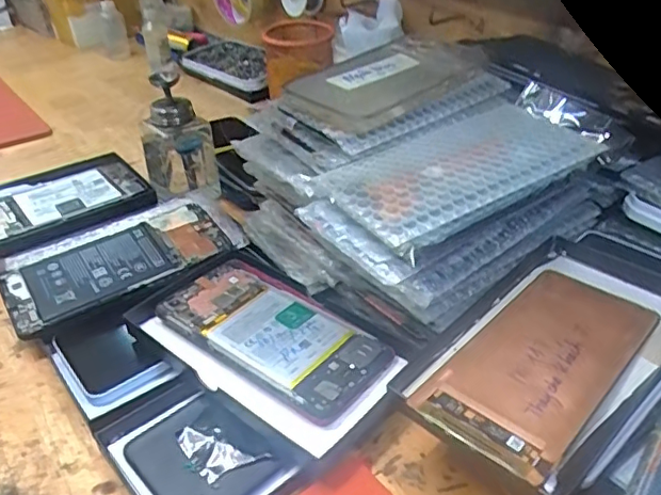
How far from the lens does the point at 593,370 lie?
312 mm

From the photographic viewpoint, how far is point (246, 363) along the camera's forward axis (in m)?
0.37

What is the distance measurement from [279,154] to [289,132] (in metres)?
0.02

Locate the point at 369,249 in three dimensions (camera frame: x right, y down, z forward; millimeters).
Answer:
(22, 1, 339)

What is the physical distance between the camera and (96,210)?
1.728 feet

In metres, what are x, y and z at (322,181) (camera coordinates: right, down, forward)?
(-0.005, -0.041, 0.370)

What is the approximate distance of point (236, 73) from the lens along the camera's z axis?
0.76 metres

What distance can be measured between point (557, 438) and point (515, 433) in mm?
19

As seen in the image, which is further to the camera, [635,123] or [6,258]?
[6,258]

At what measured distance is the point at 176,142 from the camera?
0.54 metres

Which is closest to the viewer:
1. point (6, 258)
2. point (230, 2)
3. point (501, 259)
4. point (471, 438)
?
point (471, 438)

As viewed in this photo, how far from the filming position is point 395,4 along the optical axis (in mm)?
611

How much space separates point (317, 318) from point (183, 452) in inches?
4.65

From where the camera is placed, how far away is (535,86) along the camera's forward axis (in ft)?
1.38

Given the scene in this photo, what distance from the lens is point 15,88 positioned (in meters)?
0.98

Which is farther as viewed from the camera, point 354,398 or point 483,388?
point 354,398

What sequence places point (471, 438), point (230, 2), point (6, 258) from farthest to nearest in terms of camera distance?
point (230, 2) → point (6, 258) → point (471, 438)

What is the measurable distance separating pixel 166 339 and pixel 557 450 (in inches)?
10.31

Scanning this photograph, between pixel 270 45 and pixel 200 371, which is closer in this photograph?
pixel 200 371

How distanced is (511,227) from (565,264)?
5.6 centimetres

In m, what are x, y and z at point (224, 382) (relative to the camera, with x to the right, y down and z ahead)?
(-0.067, 0.085, 0.376)

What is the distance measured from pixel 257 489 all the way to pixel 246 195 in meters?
0.31

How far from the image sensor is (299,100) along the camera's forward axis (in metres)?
0.40
